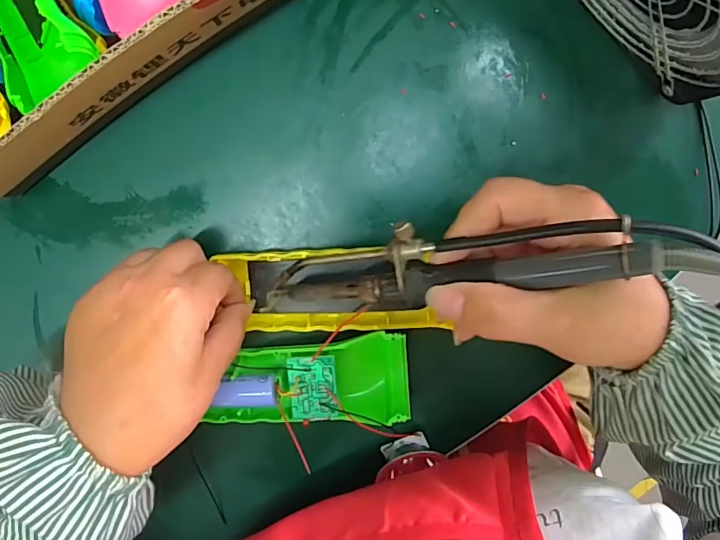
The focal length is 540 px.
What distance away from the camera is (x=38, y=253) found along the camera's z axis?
294 mm

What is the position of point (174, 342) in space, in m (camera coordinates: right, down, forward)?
(-0.076, 0.031, 0.210)

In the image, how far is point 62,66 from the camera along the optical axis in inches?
9.34

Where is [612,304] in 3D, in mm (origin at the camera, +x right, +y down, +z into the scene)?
(104, 15, 202)

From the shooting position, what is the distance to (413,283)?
0.750 ft

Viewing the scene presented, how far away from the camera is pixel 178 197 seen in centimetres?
29.2

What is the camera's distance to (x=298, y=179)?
29.2 centimetres

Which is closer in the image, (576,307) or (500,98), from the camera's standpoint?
(576,307)

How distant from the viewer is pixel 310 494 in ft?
1.052

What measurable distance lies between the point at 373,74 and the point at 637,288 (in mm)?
181

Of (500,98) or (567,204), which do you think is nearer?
(567,204)

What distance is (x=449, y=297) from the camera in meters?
0.214

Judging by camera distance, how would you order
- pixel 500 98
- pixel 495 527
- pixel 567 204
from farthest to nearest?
1. pixel 500 98
2. pixel 495 527
3. pixel 567 204

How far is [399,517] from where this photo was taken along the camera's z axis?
0.234m

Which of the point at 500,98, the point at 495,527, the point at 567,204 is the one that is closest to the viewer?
the point at 567,204

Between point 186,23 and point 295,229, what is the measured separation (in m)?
0.127

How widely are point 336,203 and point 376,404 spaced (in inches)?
4.59

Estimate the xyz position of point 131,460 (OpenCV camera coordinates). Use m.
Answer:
(-0.094, 0.082, 0.200)

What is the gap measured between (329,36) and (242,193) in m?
0.103

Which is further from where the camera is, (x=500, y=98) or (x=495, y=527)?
(x=500, y=98)

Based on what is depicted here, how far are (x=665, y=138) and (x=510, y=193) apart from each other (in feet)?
0.577

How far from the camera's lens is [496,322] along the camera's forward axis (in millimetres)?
206

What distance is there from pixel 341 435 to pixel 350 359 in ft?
0.167
